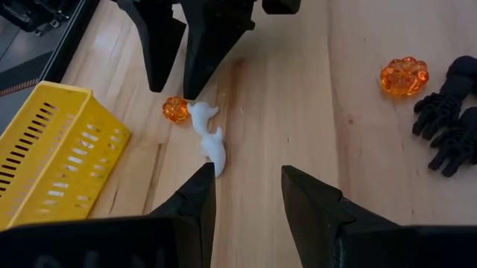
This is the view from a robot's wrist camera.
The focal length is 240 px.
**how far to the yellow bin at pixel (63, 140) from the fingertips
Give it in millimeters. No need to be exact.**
156mm.

